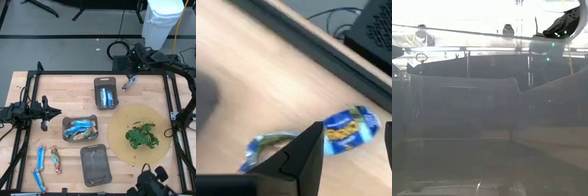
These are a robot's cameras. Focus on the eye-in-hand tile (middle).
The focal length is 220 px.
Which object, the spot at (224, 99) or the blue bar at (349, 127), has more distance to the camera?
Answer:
The spot at (224, 99) is deeper.
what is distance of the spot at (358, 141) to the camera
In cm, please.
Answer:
Looks like 19.2 cm.
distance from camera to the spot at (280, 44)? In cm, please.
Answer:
Close to 23.3 cm.
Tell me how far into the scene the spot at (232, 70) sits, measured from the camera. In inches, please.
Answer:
9.3 in or so.
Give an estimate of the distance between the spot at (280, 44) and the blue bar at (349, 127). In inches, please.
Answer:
approx 4.4 in
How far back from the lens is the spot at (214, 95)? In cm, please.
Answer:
Depth: 23.7 cm.
